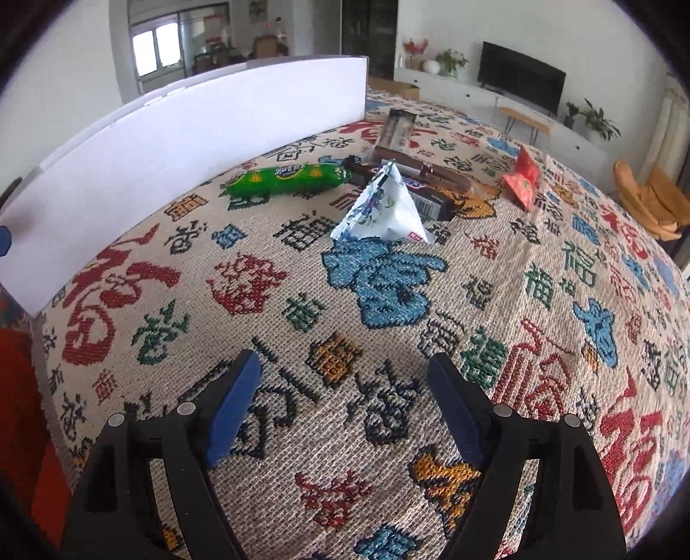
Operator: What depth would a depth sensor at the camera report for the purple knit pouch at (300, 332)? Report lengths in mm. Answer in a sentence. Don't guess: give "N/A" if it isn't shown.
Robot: N/A
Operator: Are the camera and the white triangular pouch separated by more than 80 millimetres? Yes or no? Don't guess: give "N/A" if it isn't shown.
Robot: Yes
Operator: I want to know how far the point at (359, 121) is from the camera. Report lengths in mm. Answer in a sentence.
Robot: Along the camera's viewing axis, the point at (359, 121) is 333 millimetres out.
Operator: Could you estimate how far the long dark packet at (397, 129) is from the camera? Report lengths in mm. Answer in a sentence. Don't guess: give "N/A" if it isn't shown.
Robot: The long dark packet at (397, 129) lies at roughly 277 millimetres from the camera.
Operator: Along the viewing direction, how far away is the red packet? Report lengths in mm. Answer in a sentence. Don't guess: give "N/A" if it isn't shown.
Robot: The red packet appears at a camera distance of 203 millimetres.
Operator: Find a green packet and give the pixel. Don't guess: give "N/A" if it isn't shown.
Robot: (285, 179)
